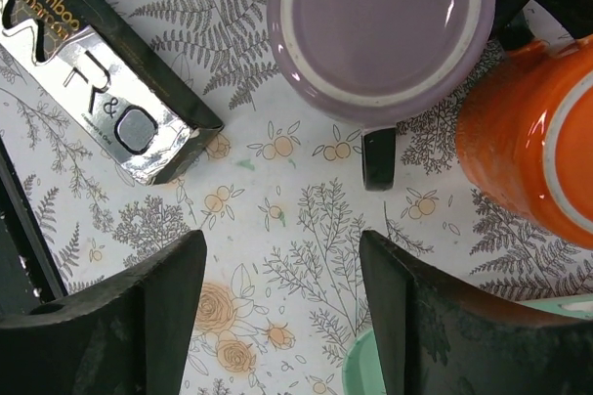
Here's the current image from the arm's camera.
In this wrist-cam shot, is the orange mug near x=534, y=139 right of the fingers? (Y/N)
Y.

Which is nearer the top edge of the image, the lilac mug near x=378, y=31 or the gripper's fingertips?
The lilac mug near x=378, y=31.

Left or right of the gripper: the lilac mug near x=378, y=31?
Right.

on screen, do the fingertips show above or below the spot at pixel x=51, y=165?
Below.

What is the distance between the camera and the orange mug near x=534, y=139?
13.7 cm.

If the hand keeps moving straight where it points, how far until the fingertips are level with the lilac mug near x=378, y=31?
5.3 cm.

